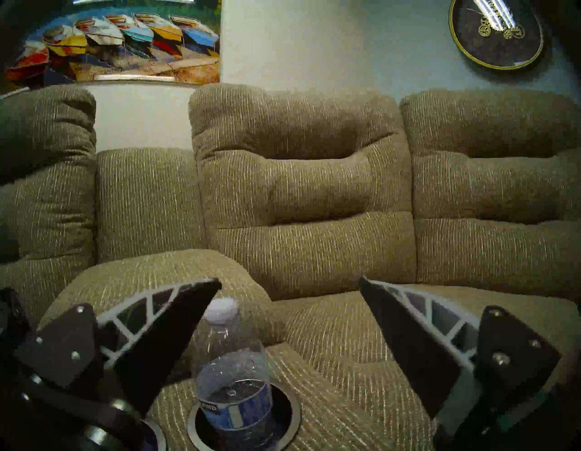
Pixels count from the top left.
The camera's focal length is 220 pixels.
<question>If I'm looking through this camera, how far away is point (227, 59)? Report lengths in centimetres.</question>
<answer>around 97.1cm</answer>
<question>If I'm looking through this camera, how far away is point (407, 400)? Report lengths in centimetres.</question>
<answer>around 23.2cm</answer>
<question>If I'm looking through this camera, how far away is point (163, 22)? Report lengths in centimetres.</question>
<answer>around 78.3cm</answer>
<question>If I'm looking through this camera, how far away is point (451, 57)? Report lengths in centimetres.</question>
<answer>around 101.9cm</answer>
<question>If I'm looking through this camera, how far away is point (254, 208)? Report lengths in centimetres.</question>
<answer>around 60.1cm</answer>
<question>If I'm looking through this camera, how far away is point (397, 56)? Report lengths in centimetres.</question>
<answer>around 131.1cm</answer>
